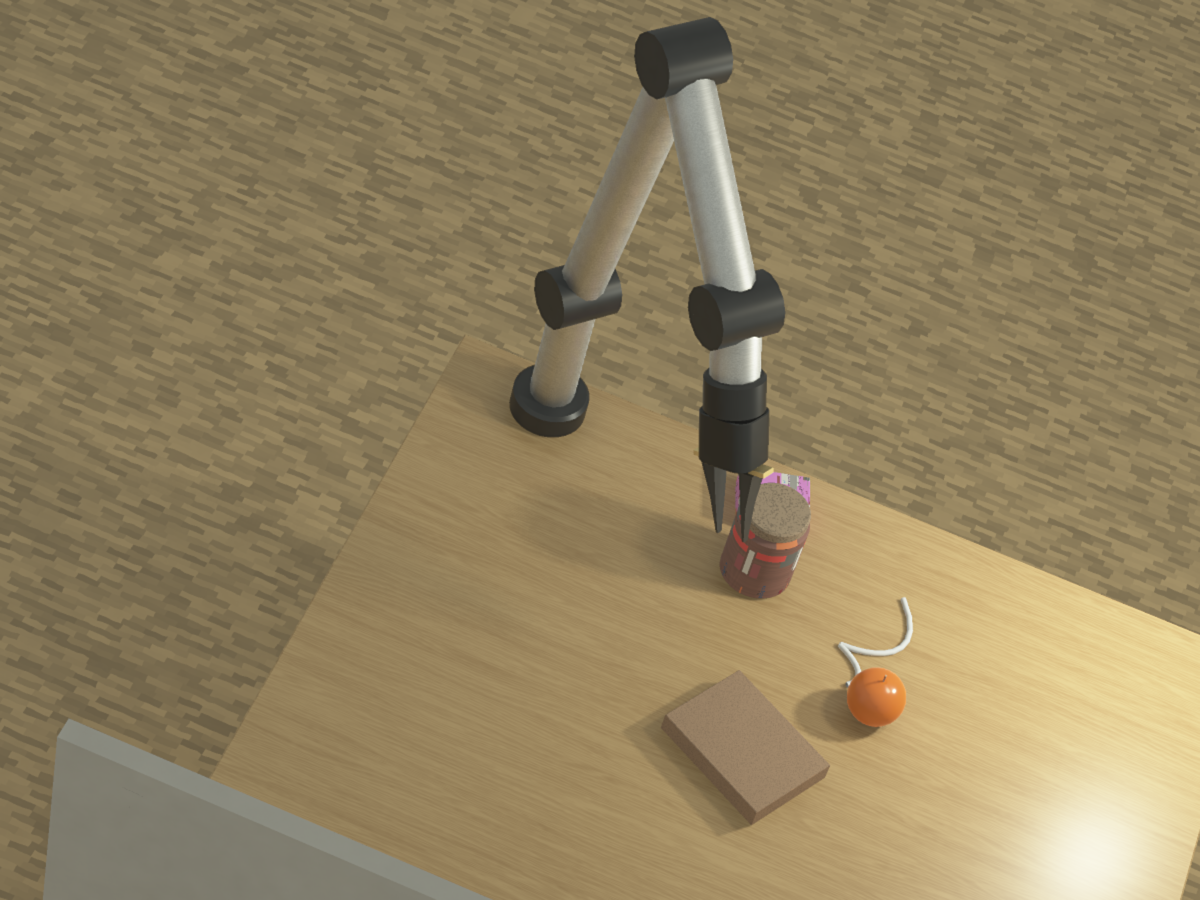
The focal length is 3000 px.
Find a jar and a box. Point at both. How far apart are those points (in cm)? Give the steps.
Jar: at (767, 543), depth ≈ 321.6 cm
Box: at (745, 747), depth ≈ 312.7 cm
Offset across the image ≈ 21.2 cm
Depth offset = 321.6 - 312.7 = 8.9 cm
Distance = √(offset across the image² + depth offset²) = √(21.2² + 8.9²) = 23.0 cm
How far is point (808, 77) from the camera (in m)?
4.81
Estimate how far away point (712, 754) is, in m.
3.11
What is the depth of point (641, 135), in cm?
299.4
